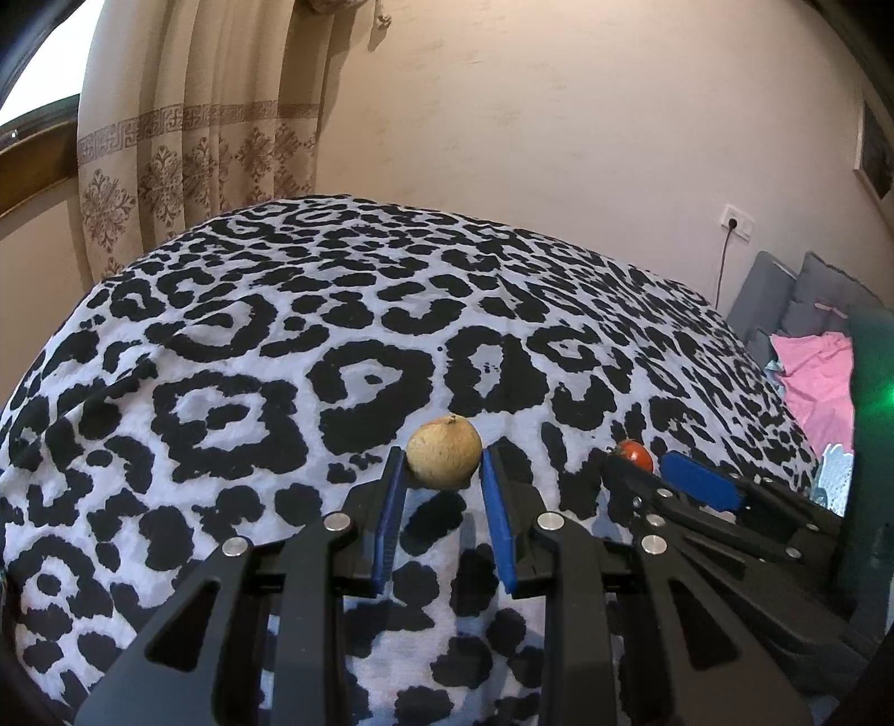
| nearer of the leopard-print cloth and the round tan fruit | the round tan fruit |
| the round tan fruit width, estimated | 0.025 m |
